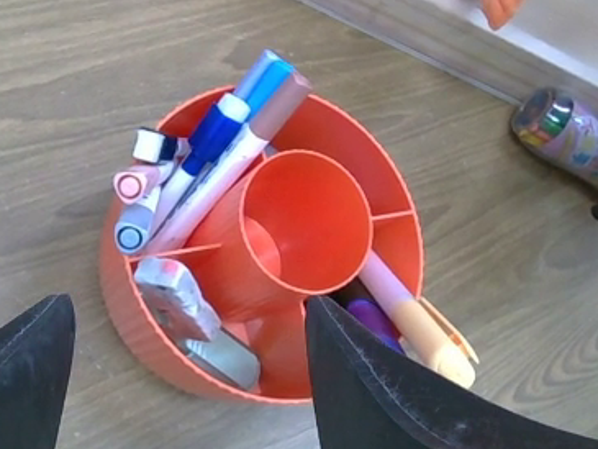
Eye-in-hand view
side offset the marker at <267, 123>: 1 inch to the right.
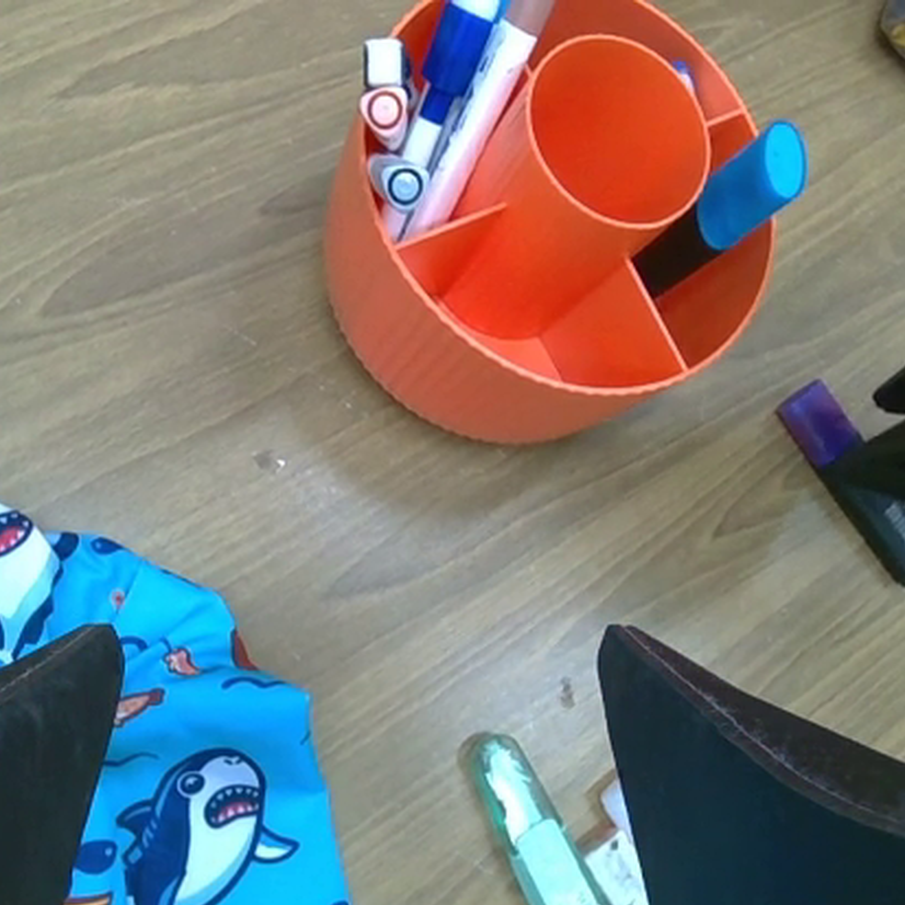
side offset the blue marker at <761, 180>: 5 inches to the right.
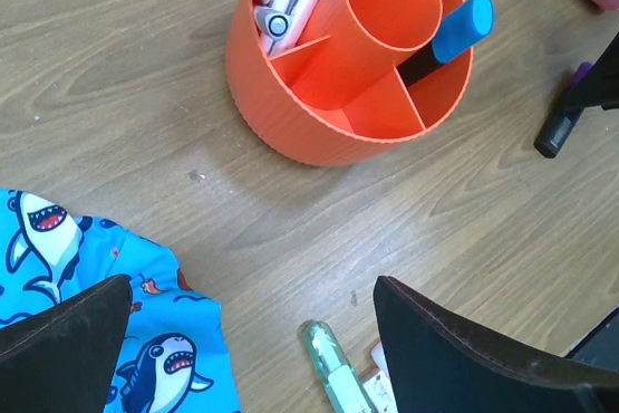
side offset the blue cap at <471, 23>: 5 inches to the right.
